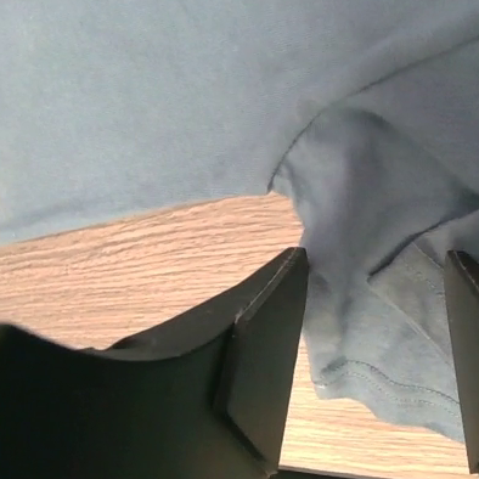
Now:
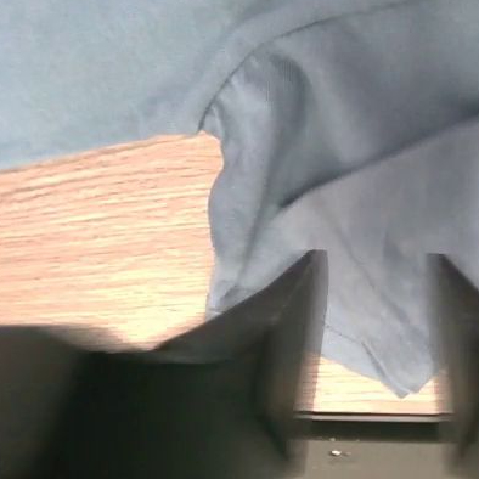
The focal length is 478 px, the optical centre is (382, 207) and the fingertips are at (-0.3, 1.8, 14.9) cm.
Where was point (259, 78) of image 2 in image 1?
[330, 137]
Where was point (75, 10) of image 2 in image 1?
[148, 71]
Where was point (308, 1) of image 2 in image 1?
[381, 50]
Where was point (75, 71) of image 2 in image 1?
[151, 130]
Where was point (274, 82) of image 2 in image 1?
[346, 140]
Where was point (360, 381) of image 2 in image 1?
[446, 452]
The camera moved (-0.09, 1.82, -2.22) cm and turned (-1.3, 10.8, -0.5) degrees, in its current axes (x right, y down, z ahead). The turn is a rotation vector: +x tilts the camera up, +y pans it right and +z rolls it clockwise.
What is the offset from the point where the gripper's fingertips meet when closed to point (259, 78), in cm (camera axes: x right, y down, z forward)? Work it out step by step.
Same point in image 1: (330, 137)
Lens distortion: small
Without the rotation = (330, 137) rotated by (1.3, -10.8, 0.5) degrees = (236, 122)
Parallax in y = 122 - 78 = 44 px
Pixels from centre = 122 - 207 = -85 px
Depth = (focal length · move down - pixels from centre · move ahead) / parallax = (478 · 1.82 - (-85) · (-2.22)) / 44 = (869.96 - 188.7) / 44 = 681.26 / 44 = 15.5 cm
Right of the camera = (x - centre x) · depth / focal length = (259 - 382) · 15.5 / 478 = -4.0 cm
Down from the camera = (y - centre y) · depth / focal length = (78 - 207) · 15.5 / 478 = -4.2 cm
From the fingertips = (right, down, depth) - fingertips = (-4.0, -4.2, 15.5) - (-0.3, 1.8, 14.9) = (-3.7, -6.0, 0.6) cm
Is that point where the fingertips would close? no
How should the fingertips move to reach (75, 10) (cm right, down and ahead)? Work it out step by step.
Same point in image 1: (148, 71)
Lens distortion: small
Without the rotation = (148, 71) rotated by (1.3, -10.8, 0.5) degrees = (22, 39)
Parallax in x = 22 - 75 = -53 px
Pixels from centre = 22 - 382 = -360 px
Depth = (focal length · move right - pixels from centre · move ahead) / parallax = (478 · (-0.09) - (-360) · (-2.22)) / (-53) = (-43.02 - 799.2) / (-53) = -842.22 / (-53) = 15.9 cm
Right of the camera ≈ -10.3 cm
Down from the camera ≈ -6.7 cm
From the fingertips = (right, down, depth) - fingertips = (-10.3, -6.7, 15.9) - (-0.3, 1.8, 14.9) = (-10.0, -8.5, 1.0) cm
Is that point where the fingertips would close? no
